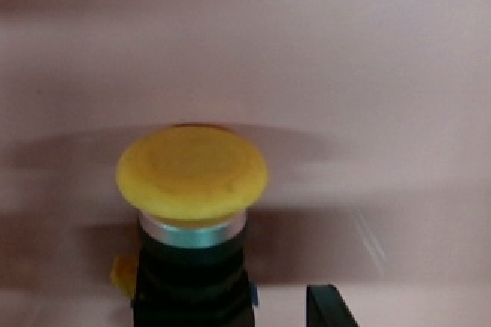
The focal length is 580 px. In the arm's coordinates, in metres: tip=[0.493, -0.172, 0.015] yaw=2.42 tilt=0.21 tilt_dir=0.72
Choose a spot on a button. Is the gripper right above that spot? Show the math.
Button: pixel (190, 276)
Going straight down, the gripper lands at: (138, 302)
Offset right in the image ≈ 0.015 m
Offset up in the image ≈ 0.010 m
Image right, in the arm's axes = (cos(yaw), sin(yaw)) = (cos(2.42), sin(2.42)) = (-0.751, 0.661)
Image up, in the arm's axes = (-sin(yaw), cos(yaw)) = (-0.661, -0.751)
Move = offset right × image right + offset up × image up = 0.015 × (-0.751, 0.661) + 0.010 × (-0.661, -0.751) = (-0.018, 0.002) m
Target = tip + move = (0.493, -0.172) + (-0.018, 0.002) = (0.475, -0.170) m
Length of the move = √((-0.018)² + 0.002²) = 0.018 m
Lined up (within 0.02 m)? 0.018 < 0.02, so yes
